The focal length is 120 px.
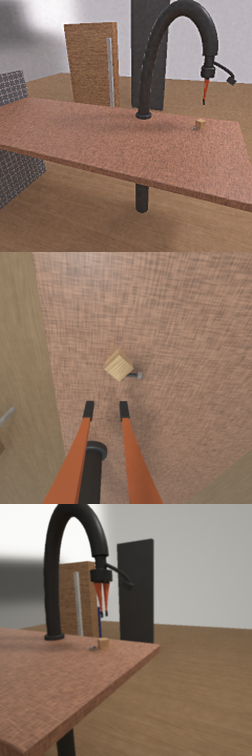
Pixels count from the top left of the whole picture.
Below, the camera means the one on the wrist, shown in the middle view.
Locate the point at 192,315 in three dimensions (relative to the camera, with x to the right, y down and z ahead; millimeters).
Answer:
(102, -99, 209)

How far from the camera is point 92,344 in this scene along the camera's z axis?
0.694 ft

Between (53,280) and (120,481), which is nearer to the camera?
(53,280)

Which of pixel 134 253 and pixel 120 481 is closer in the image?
pixel 134 253

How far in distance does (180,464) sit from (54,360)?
534 mm

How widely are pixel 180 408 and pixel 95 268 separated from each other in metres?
0.320

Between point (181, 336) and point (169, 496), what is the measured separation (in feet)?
2.552

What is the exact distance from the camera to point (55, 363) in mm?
221

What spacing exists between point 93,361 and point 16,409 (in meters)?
1.466

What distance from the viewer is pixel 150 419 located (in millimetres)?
329

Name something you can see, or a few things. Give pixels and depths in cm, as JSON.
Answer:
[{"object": "bolt", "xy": [134, 375], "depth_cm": 24.4}, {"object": "block", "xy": [118, 365], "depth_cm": 20.0}]

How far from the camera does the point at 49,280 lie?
6.27 inches

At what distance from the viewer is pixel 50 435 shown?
141.2cm

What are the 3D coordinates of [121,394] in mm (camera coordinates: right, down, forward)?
(-11, 37, 277)

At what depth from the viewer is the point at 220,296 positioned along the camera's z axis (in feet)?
0.657

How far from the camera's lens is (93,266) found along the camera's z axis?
16.0 centimetres

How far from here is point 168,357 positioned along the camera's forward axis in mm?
243
